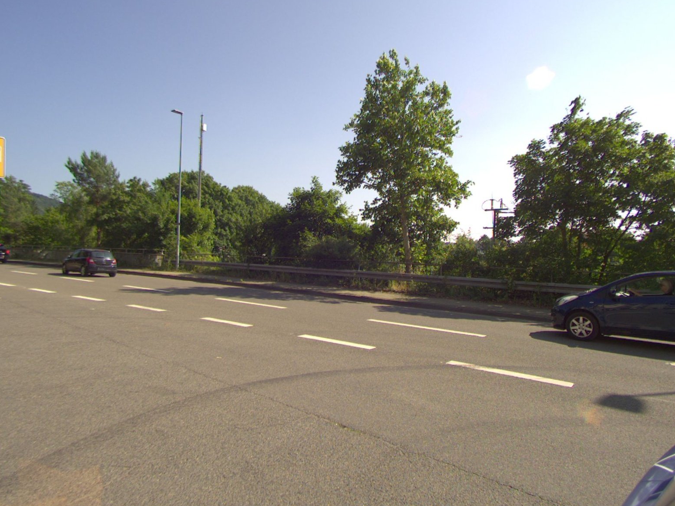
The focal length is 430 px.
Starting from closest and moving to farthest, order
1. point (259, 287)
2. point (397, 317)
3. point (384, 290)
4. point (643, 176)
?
point (397, 317), point (643, 176), point (384, 290), point (259, 287)

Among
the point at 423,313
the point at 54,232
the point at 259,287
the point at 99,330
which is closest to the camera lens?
the point at 99,330

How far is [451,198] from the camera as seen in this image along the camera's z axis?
66.1 ft

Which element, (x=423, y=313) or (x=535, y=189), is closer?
(x=423, y=313)

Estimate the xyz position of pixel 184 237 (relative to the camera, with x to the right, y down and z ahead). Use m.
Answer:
(-10.42, -1.00, 29.00)

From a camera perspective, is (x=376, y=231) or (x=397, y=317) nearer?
(x=397, y=317)

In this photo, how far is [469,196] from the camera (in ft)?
58.0

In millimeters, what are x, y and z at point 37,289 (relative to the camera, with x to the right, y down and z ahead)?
(-10150, 1189, 14227)

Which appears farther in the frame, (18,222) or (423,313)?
(18,222)

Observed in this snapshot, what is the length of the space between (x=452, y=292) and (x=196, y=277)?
13.7m

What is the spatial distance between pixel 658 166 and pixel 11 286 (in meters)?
22.6

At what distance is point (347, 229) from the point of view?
2446 cm

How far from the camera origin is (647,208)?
44.5ft

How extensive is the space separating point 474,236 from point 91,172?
106ft

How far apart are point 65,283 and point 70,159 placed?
77.0ft

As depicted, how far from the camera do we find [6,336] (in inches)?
259

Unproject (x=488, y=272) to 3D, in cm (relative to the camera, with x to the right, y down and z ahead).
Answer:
(587, 73, 1701)

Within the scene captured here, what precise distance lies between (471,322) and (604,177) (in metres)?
9.39

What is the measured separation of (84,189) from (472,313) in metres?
36.0

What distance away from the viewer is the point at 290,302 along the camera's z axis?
14254 mm

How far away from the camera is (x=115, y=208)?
33.4 m

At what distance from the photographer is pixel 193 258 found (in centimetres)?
2768

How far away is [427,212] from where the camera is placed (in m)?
22.3
